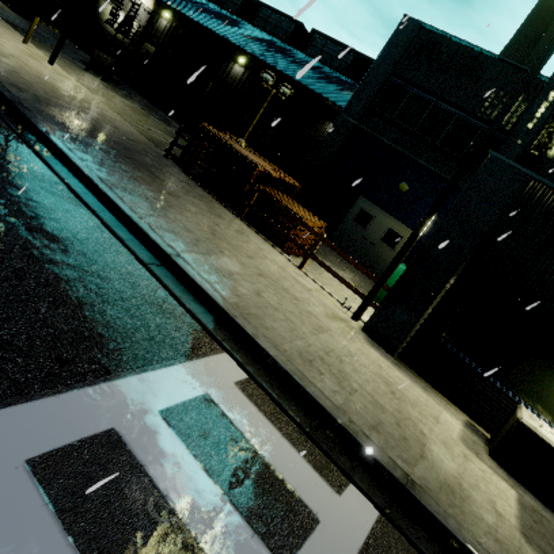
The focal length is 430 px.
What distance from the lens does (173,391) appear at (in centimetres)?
518

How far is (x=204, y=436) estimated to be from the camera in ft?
16.0

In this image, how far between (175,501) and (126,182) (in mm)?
7459

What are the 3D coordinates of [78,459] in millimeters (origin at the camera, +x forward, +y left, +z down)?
(3811, 1612, 1465)

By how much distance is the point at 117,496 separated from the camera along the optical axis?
374 cm

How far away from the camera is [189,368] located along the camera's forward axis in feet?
18.8

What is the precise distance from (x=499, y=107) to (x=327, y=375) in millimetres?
14579

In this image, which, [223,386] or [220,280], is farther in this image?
[220,280]

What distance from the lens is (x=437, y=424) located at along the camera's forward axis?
26.9 feet

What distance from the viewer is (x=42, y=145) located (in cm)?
925

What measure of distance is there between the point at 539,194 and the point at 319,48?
27346 mm

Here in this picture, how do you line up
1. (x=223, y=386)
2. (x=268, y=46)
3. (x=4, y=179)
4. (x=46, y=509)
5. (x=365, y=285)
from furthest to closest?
1. (x=268, y=46)
2. (x=365, y=285)
3. (x=4, y=179)
4. (x=223, y=386)
5. (x=46, y=509)

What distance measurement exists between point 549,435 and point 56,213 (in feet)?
30.9

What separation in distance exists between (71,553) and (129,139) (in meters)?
12.6

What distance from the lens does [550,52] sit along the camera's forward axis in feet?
28.4

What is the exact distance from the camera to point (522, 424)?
8.01m

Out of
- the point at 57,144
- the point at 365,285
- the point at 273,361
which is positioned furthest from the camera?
the point at 365,285

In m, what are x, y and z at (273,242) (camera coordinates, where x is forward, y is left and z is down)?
(12.71, 0.07, -1.06)

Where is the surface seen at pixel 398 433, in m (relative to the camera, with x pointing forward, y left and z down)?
(6.93, -1.90, 2.39)

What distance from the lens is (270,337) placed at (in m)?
7.23

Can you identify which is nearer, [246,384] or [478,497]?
[246,384]

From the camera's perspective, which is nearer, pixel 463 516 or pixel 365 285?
pixel 463 516

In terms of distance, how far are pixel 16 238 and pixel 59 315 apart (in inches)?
63.0
